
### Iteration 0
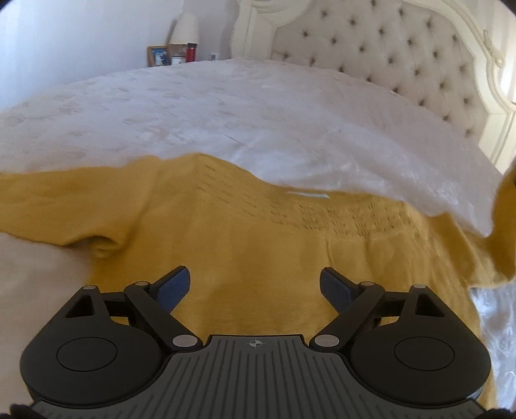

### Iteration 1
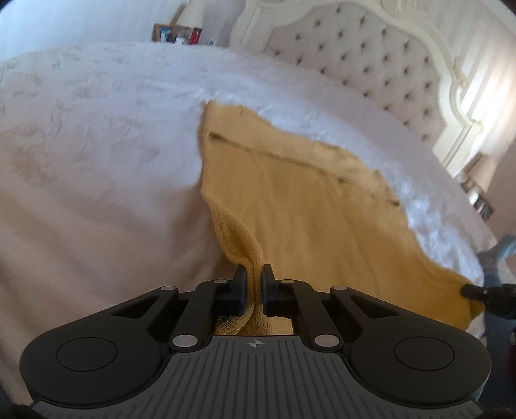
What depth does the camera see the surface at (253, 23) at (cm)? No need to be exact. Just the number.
117
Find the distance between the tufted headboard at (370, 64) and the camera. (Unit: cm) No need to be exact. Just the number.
110
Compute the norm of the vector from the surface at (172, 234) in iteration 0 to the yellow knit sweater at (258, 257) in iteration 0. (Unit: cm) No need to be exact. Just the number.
7
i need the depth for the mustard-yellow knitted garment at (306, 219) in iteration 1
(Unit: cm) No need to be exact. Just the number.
27
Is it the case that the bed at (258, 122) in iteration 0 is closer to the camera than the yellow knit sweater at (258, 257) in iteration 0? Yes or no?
No.
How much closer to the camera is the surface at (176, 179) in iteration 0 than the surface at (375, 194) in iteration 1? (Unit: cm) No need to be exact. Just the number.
18
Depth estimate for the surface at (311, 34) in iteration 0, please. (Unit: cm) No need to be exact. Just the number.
95
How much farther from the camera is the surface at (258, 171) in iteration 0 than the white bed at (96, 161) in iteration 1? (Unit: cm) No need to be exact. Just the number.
9
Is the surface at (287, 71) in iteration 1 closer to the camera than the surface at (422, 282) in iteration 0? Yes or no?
No.
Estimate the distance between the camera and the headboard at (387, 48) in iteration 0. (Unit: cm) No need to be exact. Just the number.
83
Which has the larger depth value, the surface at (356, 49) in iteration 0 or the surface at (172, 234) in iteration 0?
surface at (356, 49) in iteration 0
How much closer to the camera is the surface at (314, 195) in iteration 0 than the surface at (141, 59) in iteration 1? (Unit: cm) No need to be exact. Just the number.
20
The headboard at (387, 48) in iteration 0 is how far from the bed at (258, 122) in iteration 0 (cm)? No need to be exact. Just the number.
102
